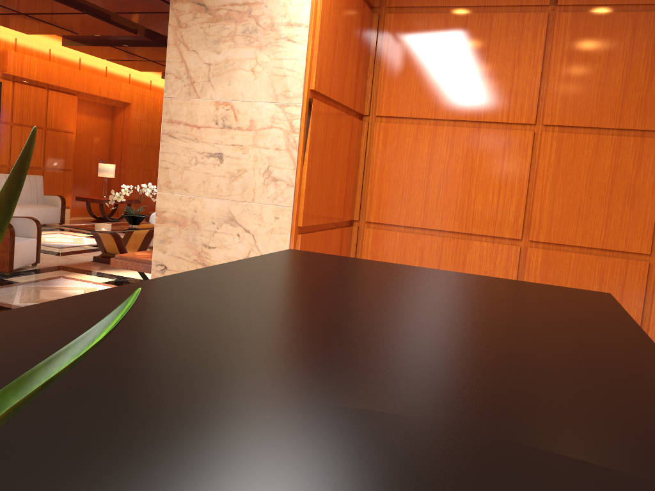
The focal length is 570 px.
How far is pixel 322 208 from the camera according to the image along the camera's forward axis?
11.9 feet

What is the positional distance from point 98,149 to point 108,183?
34.6 inches

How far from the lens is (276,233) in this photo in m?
3.34

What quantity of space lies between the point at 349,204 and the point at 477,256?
0.99 m

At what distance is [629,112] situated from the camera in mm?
3697

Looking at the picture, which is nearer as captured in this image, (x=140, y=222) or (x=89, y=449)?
(x=89, y=449)

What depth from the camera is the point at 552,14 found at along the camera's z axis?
3.84 m

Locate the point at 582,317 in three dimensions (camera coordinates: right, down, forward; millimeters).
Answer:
(523, 194, 1163)

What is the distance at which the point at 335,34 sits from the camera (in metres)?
3.51

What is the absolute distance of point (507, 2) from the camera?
3916mm

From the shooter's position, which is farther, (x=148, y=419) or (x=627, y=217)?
(x=627, y=217)

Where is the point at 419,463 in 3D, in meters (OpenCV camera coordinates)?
(0.08, 0.21, 0.48)

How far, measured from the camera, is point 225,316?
91 centimetres

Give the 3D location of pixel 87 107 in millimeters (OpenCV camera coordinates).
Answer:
(-5420, -2606, 12824)

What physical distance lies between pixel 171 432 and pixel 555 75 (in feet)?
12.9

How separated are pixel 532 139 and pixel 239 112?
78.9 inches

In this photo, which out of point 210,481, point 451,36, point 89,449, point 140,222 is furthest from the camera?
point 140,222

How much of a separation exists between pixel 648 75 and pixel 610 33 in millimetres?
364

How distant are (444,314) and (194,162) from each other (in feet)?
8.87

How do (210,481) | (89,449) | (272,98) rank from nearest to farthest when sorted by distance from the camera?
(210,481)
(89,449)
(272,98)

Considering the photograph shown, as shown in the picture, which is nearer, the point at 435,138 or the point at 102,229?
the point at 435,138

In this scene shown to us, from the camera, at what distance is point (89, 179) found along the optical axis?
43.1 feet

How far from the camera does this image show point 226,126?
11.2 ft
